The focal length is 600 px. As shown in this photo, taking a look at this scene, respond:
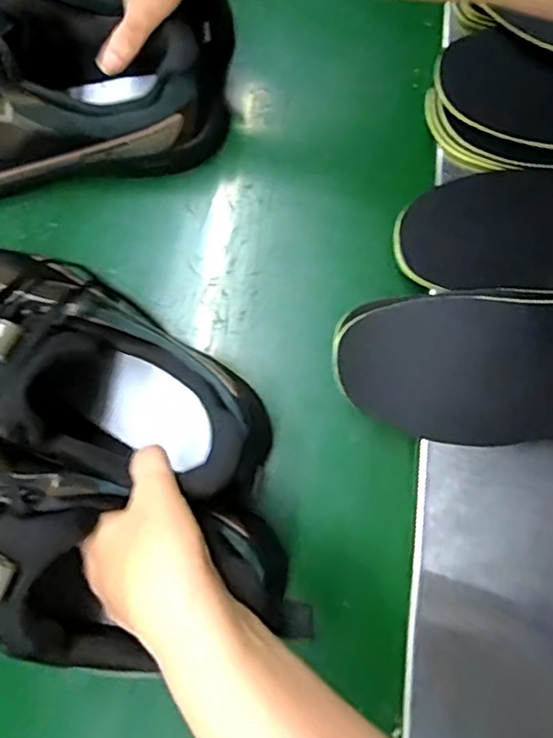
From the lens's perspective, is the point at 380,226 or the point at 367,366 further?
the point at 380,226

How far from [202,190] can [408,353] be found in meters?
0.209

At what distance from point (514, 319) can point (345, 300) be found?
132 millimetres

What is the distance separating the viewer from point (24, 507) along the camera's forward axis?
0.339 metres

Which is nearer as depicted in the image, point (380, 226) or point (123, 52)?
point (123, 52)

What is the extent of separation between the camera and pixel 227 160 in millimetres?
475

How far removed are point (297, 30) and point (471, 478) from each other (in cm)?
37.4

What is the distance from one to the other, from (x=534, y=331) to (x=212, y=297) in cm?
23.6

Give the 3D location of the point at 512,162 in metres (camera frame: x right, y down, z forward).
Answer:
(0.181, -0.161, 0.431)

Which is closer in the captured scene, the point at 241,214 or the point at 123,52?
the point at 123,52

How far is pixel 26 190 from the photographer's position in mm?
476

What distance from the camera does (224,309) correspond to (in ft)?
1.554

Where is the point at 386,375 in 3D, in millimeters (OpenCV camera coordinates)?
(76, -3, 430)

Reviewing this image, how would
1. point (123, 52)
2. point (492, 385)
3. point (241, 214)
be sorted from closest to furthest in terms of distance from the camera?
point (123, 52)
point (492, 385)
point (241, 214)

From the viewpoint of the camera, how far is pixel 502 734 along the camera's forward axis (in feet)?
2.145

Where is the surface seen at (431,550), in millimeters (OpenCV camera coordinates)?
(106, 112, 456)

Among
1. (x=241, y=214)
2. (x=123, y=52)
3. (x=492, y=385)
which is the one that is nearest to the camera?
(x=123, y=52)

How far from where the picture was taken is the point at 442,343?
42.1 cm

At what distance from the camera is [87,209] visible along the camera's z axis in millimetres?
476

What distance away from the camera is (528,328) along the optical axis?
15.97 inches

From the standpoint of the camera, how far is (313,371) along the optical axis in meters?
0.491

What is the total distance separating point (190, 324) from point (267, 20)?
0.261 m

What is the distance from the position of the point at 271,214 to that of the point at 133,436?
0.198 meters
